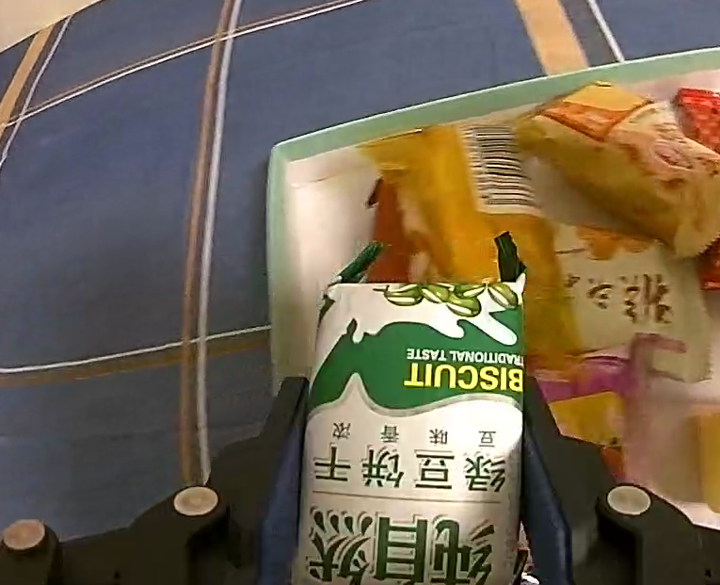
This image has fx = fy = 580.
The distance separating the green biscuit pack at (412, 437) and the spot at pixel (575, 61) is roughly 26.1 cm.
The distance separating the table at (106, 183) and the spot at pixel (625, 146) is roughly 29.1 cm.
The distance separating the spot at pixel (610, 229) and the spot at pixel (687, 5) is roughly 19.4 cm.
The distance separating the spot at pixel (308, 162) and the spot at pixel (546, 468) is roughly 21.3 cm.
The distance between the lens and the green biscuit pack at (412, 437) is 9.9 cm.
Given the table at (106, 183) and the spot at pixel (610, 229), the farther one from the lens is the table at (106, 183).
